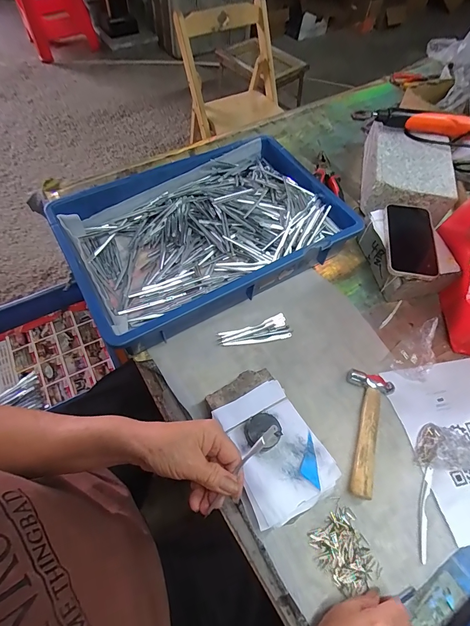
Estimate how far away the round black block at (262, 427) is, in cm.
37.4
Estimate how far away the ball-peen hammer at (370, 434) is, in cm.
42.8
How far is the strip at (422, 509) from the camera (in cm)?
39.5
